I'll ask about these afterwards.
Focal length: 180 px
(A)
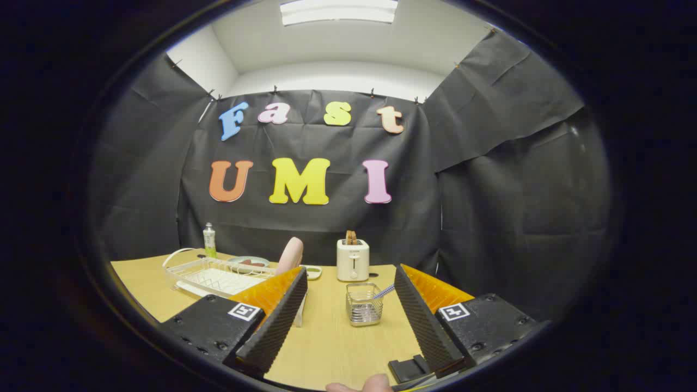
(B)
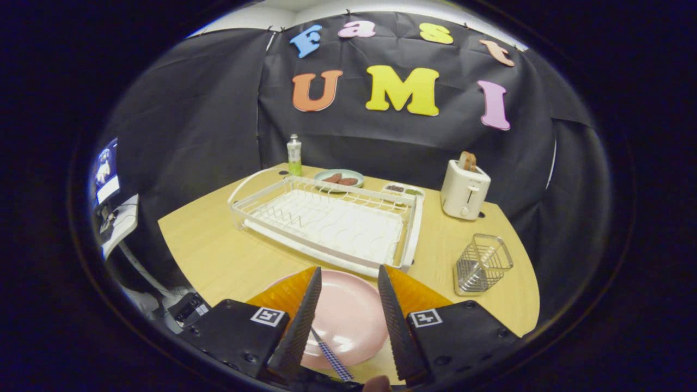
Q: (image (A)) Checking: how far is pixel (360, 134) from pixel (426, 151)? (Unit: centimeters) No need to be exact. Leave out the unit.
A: 46
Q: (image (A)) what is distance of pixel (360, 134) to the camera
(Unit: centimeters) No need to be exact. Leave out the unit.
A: 106
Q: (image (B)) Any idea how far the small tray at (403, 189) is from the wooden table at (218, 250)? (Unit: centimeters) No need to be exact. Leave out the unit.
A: 66
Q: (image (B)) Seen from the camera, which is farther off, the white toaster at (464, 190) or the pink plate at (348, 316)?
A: white toaster
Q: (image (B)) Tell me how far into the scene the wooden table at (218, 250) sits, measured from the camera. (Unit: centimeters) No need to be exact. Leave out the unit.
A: 29
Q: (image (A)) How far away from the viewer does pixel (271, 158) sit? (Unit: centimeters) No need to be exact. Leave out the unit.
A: 94
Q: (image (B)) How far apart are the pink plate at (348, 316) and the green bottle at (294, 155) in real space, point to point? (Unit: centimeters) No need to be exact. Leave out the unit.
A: 64
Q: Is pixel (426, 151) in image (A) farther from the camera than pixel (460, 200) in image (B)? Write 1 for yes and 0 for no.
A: 1
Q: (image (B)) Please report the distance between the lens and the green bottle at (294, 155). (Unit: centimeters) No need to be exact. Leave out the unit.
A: 65
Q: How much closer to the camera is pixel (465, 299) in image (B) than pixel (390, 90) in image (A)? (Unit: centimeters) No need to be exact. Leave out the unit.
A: 96
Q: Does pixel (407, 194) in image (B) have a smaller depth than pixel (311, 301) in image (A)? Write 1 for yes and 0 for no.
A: 0
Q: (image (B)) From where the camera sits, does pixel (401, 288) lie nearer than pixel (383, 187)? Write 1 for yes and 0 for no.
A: 1
